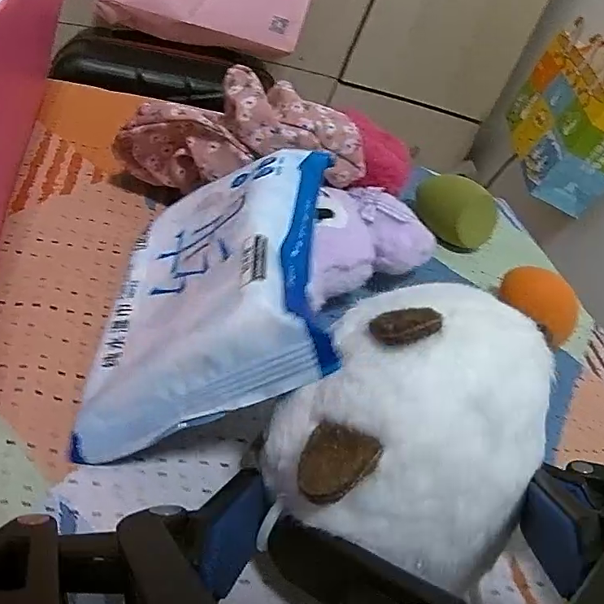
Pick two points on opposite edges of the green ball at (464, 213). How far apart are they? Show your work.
True span: about 5.2 cm
Opposite edges: (417, 190), (493, 228)
Span in the image = sqrt((493 - 417)^2 + (228 - 190)^2) = 85 px
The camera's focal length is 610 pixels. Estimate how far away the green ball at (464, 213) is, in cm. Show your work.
Distance from the camera = focal length * true span / span in the image = 610 * 5.2 / 85 = 37.3 cm
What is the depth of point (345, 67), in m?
1.062
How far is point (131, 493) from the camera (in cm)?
15.8
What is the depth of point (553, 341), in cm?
29.6
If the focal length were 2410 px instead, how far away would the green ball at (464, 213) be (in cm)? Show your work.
Distance from the camera = focal length * true span / span in the image = 2410 * 5.2 / 85 = 147.4 cm
